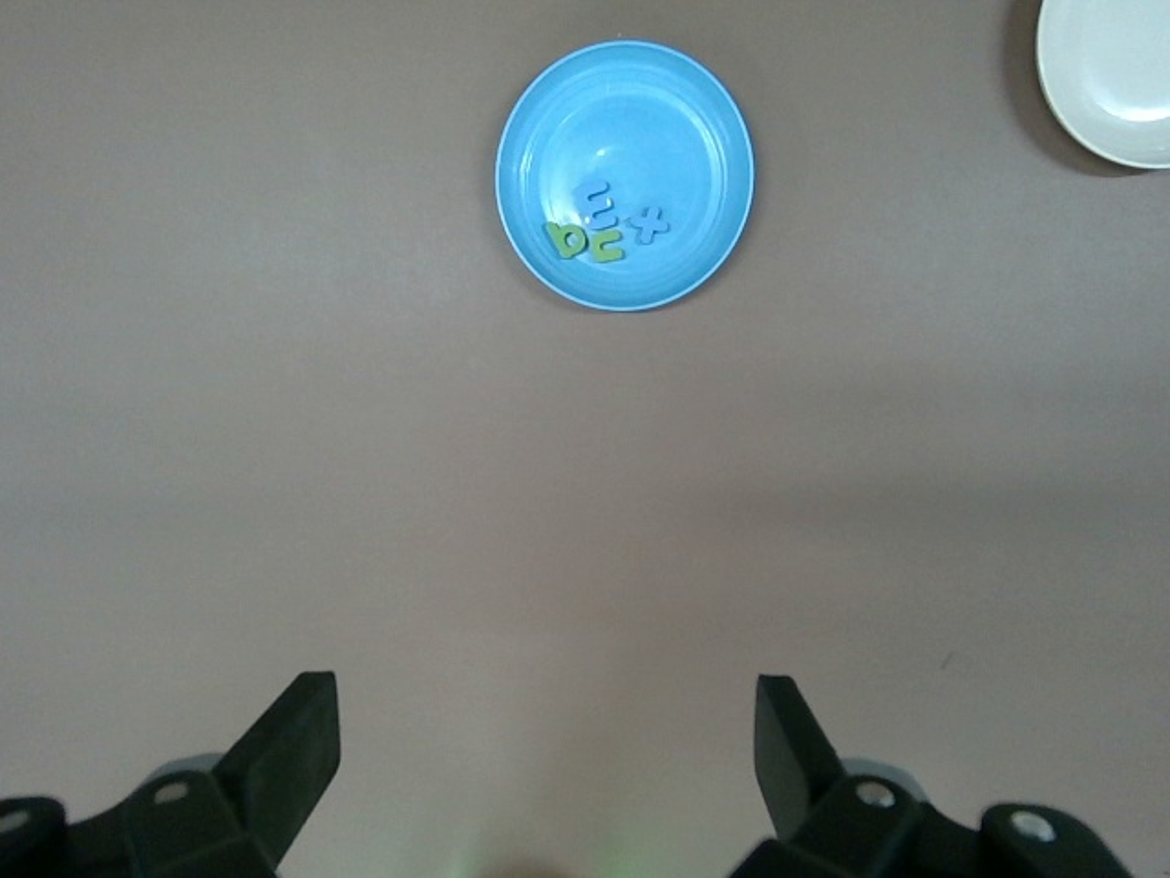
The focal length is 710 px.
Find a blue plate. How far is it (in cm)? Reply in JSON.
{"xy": [624, 163], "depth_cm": 56.2}
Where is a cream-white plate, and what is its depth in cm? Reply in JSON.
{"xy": [1103, 50], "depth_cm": 52.9}
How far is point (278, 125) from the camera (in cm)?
57.3
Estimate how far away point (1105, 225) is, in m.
0.560
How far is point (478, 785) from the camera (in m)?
0.682
